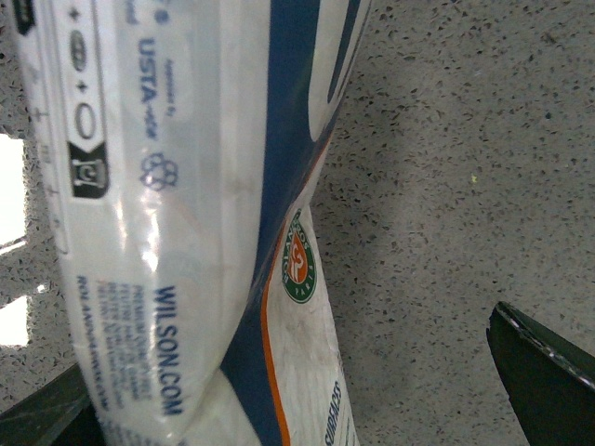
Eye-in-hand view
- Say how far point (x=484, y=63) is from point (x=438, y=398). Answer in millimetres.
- My estimate is 160 millimetres.
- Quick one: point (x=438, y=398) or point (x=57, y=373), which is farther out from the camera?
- Point (x=438, y=398), by depth.
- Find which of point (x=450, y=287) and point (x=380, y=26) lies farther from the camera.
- Point (x=450, y=287) is farther.
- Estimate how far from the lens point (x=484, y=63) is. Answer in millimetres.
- Estimated at 150 millimetres.
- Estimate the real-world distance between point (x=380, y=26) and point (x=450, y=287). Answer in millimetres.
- Approximately 118 millimetres.
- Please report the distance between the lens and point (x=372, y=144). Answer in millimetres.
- Point (x=372, y=144) sits about 151 millimetres away.
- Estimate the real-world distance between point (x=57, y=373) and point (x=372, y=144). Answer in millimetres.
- 164 millimetres
